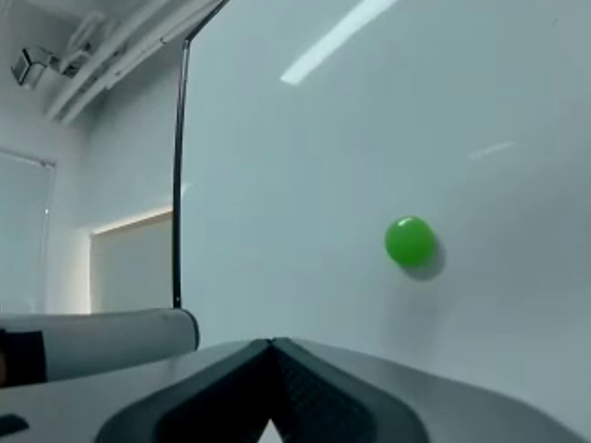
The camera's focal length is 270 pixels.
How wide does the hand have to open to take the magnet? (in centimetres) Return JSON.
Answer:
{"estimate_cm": 2.9}
